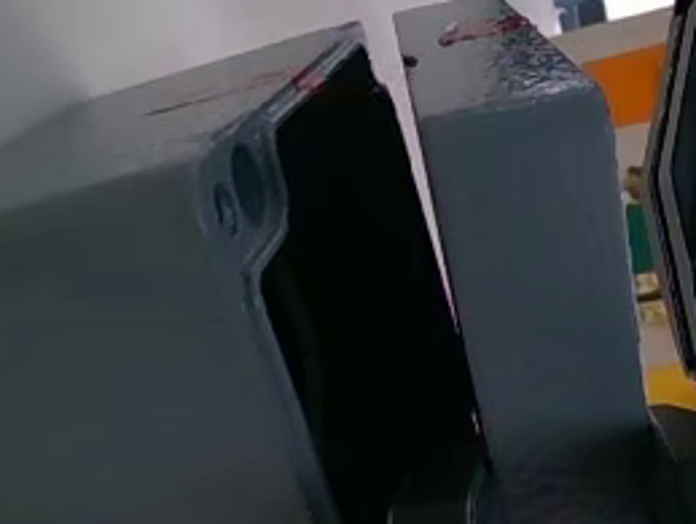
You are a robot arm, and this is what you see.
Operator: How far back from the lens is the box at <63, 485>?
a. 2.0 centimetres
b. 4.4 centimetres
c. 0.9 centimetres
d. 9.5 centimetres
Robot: d
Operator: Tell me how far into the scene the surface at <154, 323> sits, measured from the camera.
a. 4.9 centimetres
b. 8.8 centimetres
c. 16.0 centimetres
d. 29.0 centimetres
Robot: b
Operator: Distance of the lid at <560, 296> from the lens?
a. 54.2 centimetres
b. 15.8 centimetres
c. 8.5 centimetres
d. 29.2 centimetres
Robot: c
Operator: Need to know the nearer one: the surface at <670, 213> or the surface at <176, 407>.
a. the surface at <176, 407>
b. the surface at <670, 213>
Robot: a
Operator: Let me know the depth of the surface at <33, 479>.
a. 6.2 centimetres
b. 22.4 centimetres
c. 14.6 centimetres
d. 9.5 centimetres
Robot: d
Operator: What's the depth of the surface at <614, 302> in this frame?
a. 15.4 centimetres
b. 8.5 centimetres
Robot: b
